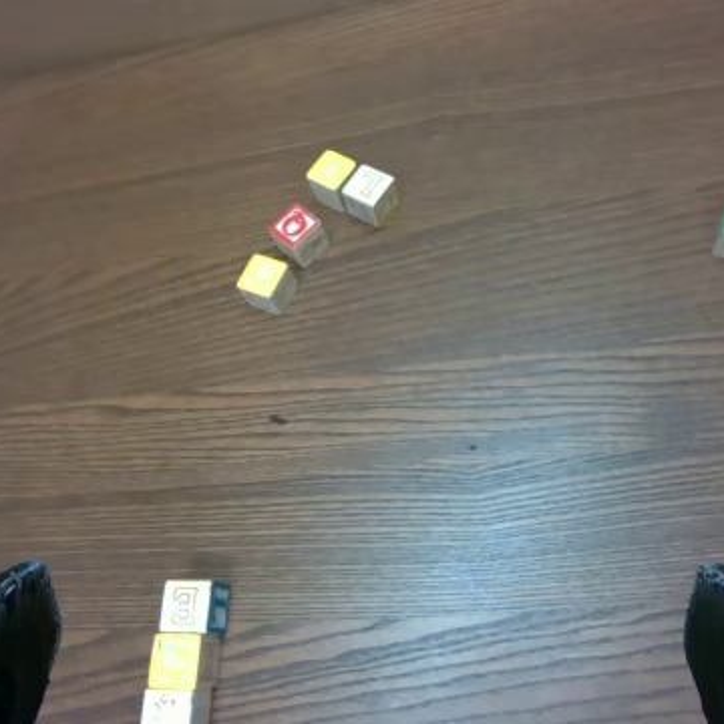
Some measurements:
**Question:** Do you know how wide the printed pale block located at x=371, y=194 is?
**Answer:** About 0.041 m.

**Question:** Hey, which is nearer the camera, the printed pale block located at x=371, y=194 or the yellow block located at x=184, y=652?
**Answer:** The yellow block.

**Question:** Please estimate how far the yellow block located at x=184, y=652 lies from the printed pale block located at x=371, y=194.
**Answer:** About 0.330 m.

